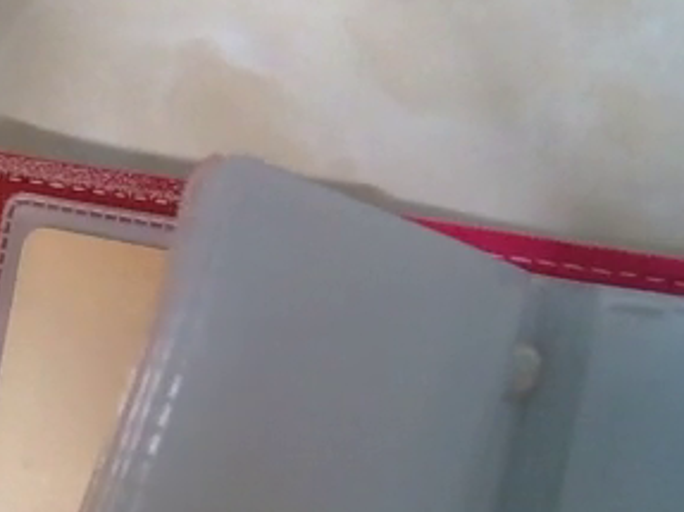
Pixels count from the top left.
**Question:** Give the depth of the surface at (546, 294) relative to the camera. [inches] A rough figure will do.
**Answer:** Roughly 5 inches

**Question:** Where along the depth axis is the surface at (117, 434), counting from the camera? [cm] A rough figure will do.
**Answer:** Roughly 12 centimeters

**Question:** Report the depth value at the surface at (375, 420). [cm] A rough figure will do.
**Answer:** Roughly 12 centimeters

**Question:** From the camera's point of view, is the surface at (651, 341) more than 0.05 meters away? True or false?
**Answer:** True

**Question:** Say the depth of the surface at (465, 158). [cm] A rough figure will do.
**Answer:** Roughly 12 centimeters

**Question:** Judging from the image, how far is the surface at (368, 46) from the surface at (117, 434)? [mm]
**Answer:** Roughly 59 millimeters

